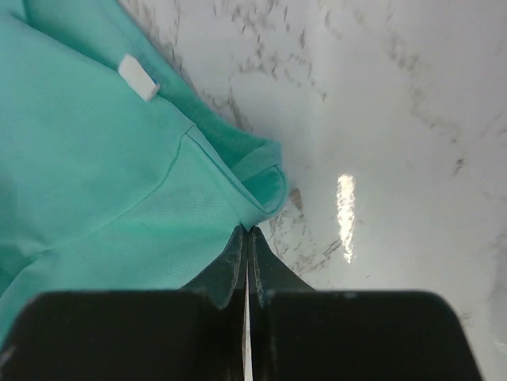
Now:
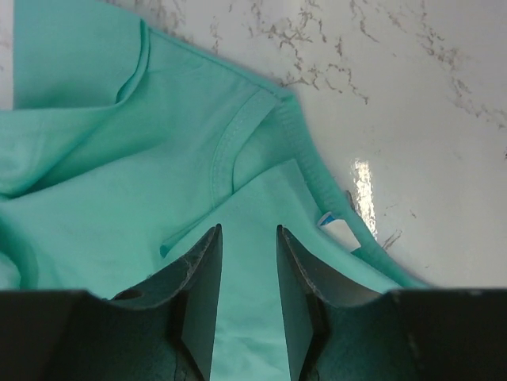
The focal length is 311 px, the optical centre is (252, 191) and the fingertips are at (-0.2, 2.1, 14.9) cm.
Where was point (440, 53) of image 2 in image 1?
[401, 60]
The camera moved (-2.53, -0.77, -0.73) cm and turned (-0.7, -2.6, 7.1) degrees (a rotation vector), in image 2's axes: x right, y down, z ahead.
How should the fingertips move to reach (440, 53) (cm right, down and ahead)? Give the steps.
In image 1: (401, 60)
Lens distortion: small
With the camera's turn undone = (401, 60) rotated by (0.7, 2.6, -7.1) degrees = (401, 34)
Disparity in x = 401 - 440 = -39 px
Pixels from centre = 401 - 252 = 149 px
Depth = (focal length · move right - pixels from centre · move ahead) / disparity = (311 · (-2.53) - 149 · (-0.73)) / (-39) = (-786.83 - (-108.77)) / (-39) = -678.06 / (-39) = 17.4 cm
Right of the camera ≈ 10.7 cm
Down from the camera ≈ -7.8 cm
From the fingertips = (right, down, depth) - fingertips = (10.7, -7.8, 17.4) - (-0.2, 2.1, 14.9) = (10.9, -9.9, 2.5) cm
Between the fingers? no
